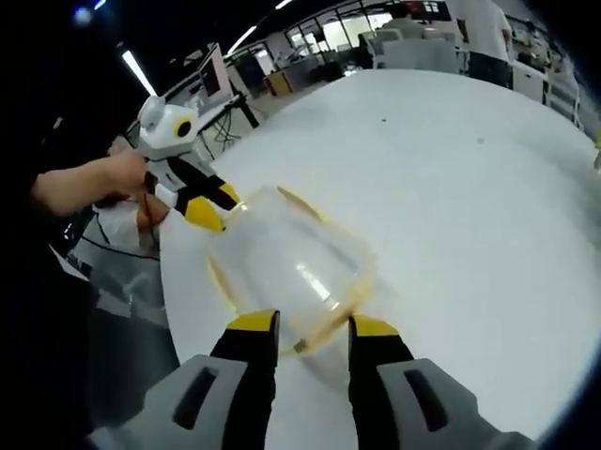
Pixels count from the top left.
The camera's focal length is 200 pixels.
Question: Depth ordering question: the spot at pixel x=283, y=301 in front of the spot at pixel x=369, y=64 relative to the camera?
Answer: yes

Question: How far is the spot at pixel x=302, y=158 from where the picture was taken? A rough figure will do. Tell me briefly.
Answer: It's roughly 39 centimeters from the lens.

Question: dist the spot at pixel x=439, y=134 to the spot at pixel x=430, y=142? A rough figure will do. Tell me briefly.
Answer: I get 4 centimeters.

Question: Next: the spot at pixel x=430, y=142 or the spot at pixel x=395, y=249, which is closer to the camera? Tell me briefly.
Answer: The spot at pixel x=395, y=249.

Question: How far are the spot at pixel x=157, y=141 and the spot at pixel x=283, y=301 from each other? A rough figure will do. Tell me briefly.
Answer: Around 24 centimeters.

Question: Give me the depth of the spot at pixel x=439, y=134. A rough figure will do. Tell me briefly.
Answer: It's 28 centimeters away.

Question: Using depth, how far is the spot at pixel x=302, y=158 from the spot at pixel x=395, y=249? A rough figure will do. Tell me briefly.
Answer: My estimate is 27 centimeters.

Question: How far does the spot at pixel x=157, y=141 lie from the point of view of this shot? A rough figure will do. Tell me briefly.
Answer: The camera is 17 centimeters from the spot at pixel x=157, y=141.

